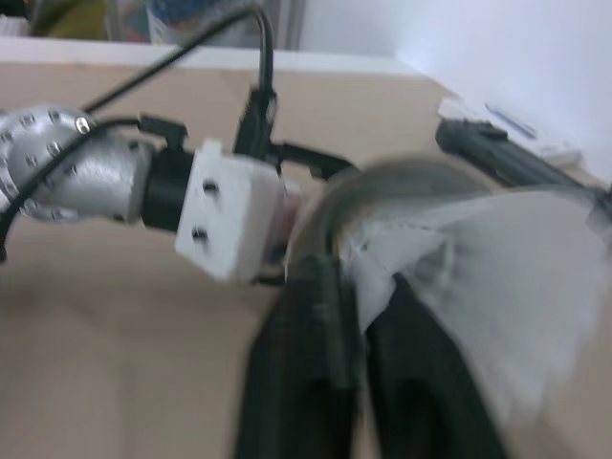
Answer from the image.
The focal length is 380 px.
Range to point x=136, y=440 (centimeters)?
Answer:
Point x=136, y=440 sits about 18.0 centimeters away.
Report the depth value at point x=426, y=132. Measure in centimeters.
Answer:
Roughly 55.2 centimeters from the viewpoint.
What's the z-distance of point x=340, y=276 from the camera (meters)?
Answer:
The camera is 0.074 meters from point x=340, y=276.
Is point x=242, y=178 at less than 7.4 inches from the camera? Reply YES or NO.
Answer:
YES.
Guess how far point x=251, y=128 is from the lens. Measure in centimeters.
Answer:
About 16.4 centimeters.
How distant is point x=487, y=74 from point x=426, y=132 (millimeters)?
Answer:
I get 233 millimeters.
